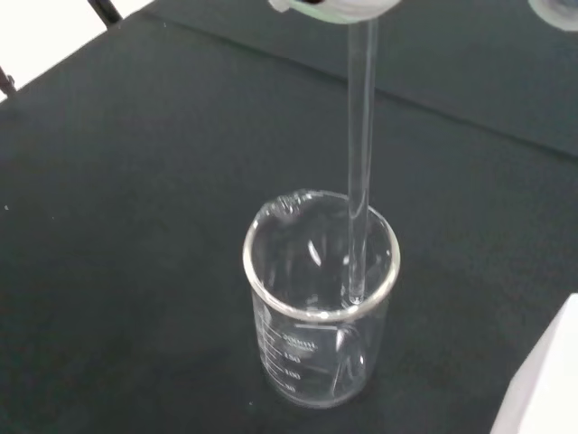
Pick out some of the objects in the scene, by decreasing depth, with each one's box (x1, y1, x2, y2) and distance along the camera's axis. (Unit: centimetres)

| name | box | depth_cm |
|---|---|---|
| clear glass beaker | [243, 190, 400, 408] | 24.3 |
| white box | [491, 294, 578, 434] | 21.6 |

